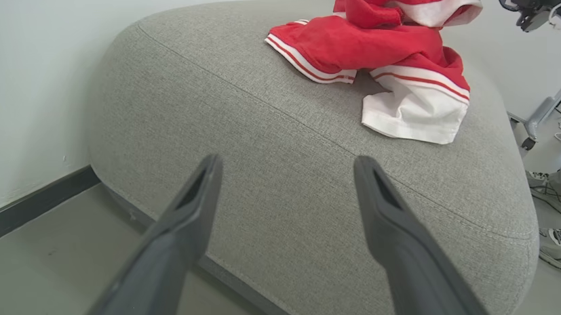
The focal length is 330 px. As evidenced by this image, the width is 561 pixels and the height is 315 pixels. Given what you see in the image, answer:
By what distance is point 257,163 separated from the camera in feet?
1.131

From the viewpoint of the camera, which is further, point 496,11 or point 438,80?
point 496,11

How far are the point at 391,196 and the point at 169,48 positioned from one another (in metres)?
0.346

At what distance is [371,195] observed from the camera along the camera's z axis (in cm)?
9.7

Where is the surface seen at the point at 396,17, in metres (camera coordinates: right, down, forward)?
(0.121, -0.146, 0.334)

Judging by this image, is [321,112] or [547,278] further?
[547,278]

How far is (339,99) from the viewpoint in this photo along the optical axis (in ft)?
1.178

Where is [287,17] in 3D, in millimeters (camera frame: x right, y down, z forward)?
(13, -219, 510)

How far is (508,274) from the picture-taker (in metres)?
0.303

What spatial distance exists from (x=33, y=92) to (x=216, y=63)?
9.32 inches

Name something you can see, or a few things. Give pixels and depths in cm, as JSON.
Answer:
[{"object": "red garment", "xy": [387, 45], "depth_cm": 32.0}, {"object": "seat", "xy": [273, 179], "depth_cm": 34.3}]

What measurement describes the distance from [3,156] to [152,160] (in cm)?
19.6

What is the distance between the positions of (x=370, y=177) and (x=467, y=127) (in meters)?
0.366

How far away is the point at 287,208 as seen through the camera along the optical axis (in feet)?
1.133

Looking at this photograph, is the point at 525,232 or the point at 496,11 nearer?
the point at 525,232

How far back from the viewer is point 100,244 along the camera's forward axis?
516 millimetres

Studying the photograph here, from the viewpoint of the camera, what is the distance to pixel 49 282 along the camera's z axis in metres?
0.450

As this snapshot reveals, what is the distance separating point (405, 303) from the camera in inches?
2.94
